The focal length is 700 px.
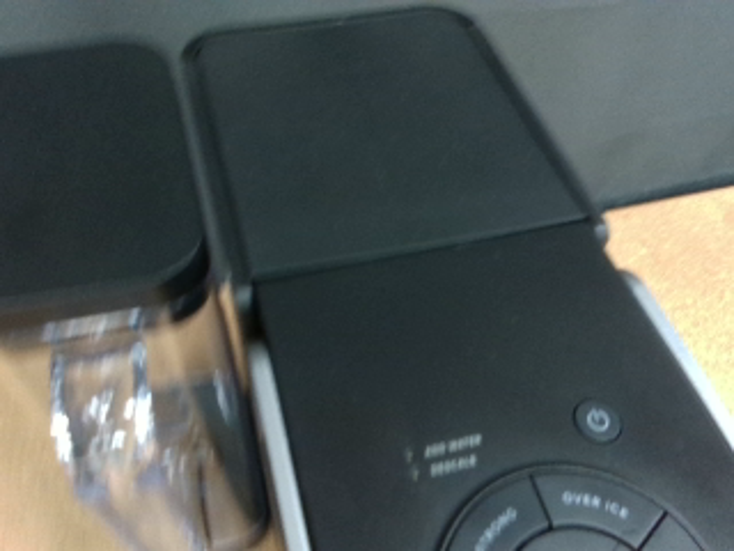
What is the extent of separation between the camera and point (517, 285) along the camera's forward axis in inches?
8.16

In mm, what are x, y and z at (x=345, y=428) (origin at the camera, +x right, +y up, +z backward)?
(-8, -39, -177)

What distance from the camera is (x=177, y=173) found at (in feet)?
0.737

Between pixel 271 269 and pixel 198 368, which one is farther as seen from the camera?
pixel 198 368

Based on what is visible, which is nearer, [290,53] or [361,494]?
[361,494]

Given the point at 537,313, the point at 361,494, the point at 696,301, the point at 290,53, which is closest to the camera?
the point at 361,494

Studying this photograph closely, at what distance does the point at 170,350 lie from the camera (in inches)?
9.13

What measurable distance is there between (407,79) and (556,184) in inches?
2.78

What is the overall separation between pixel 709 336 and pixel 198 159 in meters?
0.478

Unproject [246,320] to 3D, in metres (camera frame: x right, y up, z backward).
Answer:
(-0.037, -0.013, -0.199)

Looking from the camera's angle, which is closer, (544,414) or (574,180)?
(544,414)

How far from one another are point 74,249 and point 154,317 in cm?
3.0

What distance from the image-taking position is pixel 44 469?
0.471 m

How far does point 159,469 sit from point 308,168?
105mm

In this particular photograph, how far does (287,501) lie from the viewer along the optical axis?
16.5 cm

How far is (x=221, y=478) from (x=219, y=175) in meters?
0.174

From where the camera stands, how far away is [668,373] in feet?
0.632

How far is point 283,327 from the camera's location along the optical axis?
0.634ft

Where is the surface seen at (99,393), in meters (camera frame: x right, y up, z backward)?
(-0.085, -0.036, -0.215)

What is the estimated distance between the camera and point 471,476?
17.1 cm

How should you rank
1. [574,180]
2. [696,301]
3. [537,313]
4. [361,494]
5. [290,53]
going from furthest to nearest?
[696,301] → [290,53] → [574,180] → [537,313] → [361,494]

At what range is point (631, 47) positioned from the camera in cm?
54.8

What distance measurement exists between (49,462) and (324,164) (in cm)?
35.4
